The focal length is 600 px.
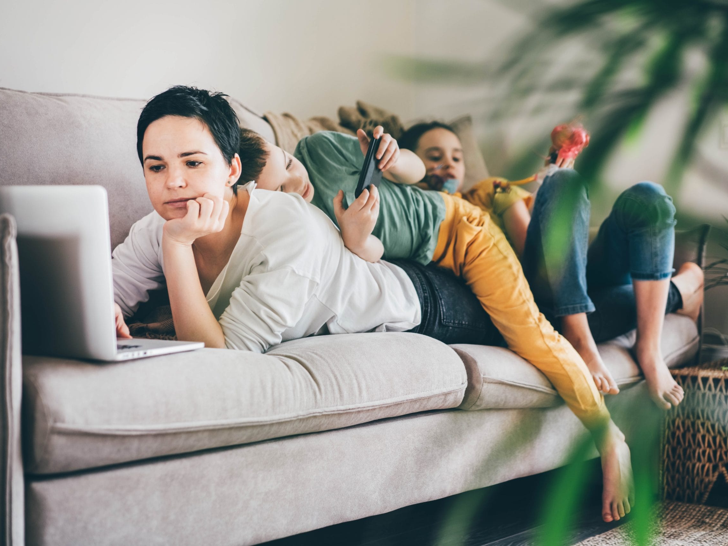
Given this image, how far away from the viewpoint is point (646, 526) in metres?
0.25

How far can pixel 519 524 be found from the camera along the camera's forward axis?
1281 mm

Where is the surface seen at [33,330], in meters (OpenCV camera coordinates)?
(-0.46, 0.08, 0.82)

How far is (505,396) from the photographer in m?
1.22

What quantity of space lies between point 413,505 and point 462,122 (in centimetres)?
125

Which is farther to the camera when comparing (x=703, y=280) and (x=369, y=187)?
(x=703, y=280)

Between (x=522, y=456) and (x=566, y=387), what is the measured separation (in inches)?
6.8

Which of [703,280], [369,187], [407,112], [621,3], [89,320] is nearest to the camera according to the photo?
[621,3]

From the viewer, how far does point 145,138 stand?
1.10 meters

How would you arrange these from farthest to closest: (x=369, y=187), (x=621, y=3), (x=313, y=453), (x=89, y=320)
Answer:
(x=369, y=187) > (x=313, y=453) > (x=89, y=320) > (x=621, y=3)

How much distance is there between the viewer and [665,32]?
0.74 ft

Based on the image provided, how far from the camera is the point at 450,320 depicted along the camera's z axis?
1.35 meters

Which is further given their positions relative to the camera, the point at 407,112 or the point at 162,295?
the point at 407,112

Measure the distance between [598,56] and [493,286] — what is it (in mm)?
1133

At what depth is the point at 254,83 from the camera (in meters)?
2.21

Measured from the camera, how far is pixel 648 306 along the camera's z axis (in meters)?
1.43

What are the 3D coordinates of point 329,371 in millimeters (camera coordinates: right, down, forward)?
(-58, 165, 1005)

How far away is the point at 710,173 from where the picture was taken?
0.81 feet

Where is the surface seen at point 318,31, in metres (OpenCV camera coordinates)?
(-0.18, -0.94, 2.33)

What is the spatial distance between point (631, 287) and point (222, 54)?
5.02ft

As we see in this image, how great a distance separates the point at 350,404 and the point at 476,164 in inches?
52.3

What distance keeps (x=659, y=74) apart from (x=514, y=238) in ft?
4.71

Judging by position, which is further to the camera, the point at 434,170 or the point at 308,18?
the point at 308,18
